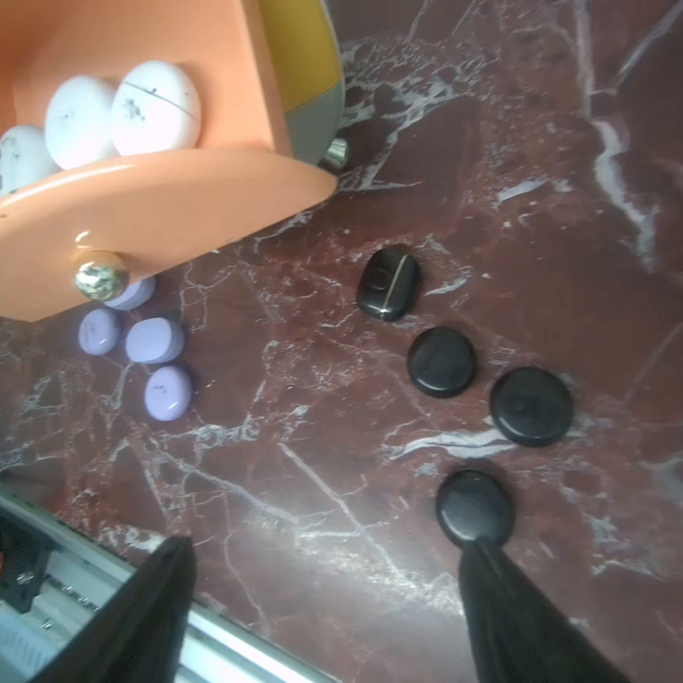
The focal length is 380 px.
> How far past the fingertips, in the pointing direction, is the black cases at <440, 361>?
17.6 cm
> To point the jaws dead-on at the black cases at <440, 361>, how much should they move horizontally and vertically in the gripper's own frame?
right 8.2 cm / down 4.9 cm
